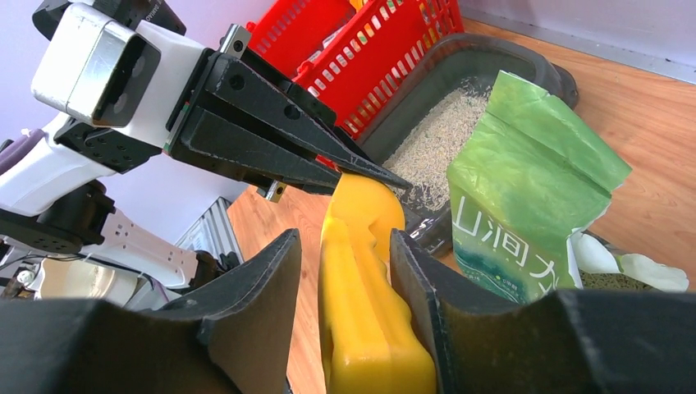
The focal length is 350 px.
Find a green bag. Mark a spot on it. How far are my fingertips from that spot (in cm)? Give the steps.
Where the fingertips would meet: at (330, 237), depth ≈ 14.9 cm
Green bag: at (535, 171), depth ≈ 27.3 cm
Ahead = object depth − fingertip depth = 27.3 − 14.9 = 12.4 cm
Right of the fingertips ≈ 15.5 cm
Down from the fingertips ≈ -3.6 cm
Straight-line distance = √(ahead² + right² + down²) = √(12.4² + 15.5² + (-3.6)²) = 20.2 cm
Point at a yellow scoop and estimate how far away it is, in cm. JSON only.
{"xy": [375, 357], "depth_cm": 7.8}
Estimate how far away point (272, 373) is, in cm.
9.4
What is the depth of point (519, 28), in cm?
65.0
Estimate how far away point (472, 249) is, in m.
0.352
